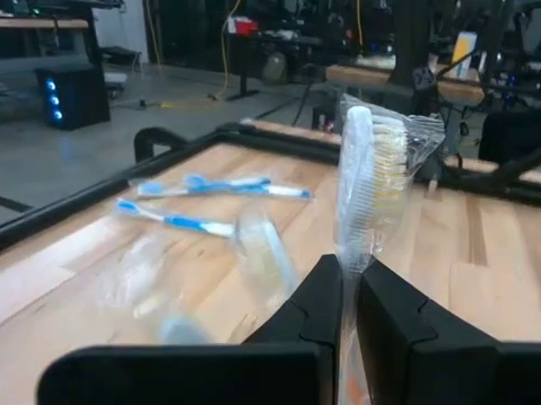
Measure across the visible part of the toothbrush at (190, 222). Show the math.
Actual span ≈ 15.2 cm
Edge pixels: (116, 205), (231, 232)
Span in pixels = sqrt((231 - 116)^2 + (232 - 205)^2) = 118 px
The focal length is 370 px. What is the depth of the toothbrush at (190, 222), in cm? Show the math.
Depth = focal length * actual span / span in pixels = 370 * 15.2 / 118 = 47.7 cm
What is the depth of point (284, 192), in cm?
54.8
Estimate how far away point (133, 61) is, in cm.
501.2
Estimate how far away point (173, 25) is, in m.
4.985
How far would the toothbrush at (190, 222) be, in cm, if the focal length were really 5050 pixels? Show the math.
Depth = focal length * actual span / span in pixels = 5050 * 15.2 / 118 = 650.5 cm
